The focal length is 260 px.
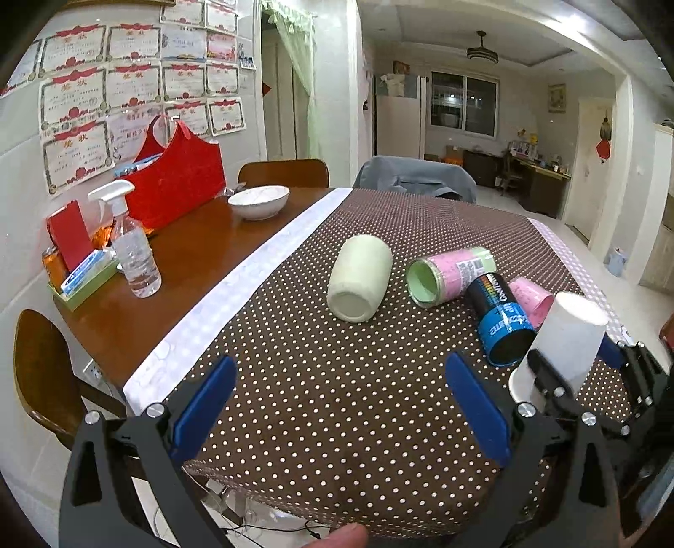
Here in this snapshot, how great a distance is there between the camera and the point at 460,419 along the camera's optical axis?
206mm

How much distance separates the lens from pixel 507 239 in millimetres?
530

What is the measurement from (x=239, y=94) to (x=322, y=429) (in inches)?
60.80

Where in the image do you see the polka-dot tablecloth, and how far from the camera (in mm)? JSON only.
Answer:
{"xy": [337, 421], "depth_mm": 214}

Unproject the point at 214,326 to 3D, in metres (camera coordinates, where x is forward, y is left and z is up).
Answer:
(0.318, 0.166, -0.059)

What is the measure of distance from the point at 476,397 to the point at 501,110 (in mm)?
5541

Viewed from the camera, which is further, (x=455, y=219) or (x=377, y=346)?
(x=455, y=219)

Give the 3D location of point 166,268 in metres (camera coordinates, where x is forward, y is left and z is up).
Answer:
(0.452, 0.353, 0.028)

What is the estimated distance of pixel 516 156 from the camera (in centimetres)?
339.0

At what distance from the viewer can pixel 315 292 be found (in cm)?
37.8

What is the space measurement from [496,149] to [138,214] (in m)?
5.418

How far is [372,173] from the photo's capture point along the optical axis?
100.8 centimetres

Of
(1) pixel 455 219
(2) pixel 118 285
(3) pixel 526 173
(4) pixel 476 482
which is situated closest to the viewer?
(4) pixel 476 482

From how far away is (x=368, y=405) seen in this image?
0.744 ft

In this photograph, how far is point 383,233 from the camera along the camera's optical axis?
1.763ft

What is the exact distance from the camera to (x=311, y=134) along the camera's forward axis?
6.876 feet

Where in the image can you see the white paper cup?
[565,337]

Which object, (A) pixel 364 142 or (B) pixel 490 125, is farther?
(B) pixel 490 125

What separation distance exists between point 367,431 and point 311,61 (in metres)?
2.578
